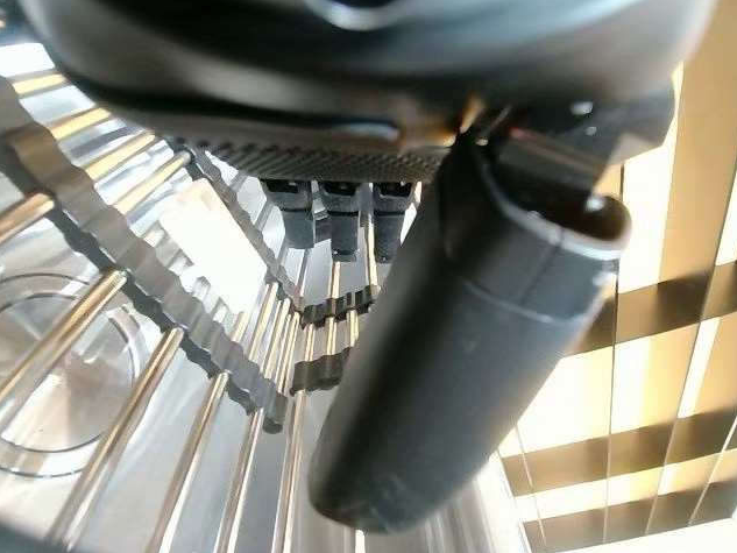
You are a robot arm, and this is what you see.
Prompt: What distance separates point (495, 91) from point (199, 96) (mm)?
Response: approx 39 millimetres

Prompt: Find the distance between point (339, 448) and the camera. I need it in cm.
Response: 6.7 centimetres from the camera.

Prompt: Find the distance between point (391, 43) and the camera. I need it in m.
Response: Maybe 0.042 metres.

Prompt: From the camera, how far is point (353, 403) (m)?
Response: That's 0.064 metres.

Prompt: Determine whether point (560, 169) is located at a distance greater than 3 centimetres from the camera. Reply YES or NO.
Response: YES.

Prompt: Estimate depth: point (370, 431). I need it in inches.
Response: The camera is 2.4 inches from point (370, 431).

